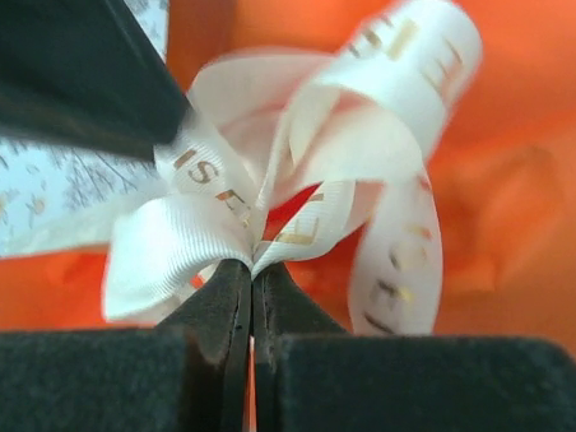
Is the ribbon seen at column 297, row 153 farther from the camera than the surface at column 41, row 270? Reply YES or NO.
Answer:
NO.
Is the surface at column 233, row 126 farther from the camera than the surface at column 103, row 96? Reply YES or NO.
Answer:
YES.
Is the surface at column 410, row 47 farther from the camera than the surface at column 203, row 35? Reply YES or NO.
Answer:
NO.
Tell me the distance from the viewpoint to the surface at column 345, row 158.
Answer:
116 millimeters.
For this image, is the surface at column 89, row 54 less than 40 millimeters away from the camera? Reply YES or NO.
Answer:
NO.
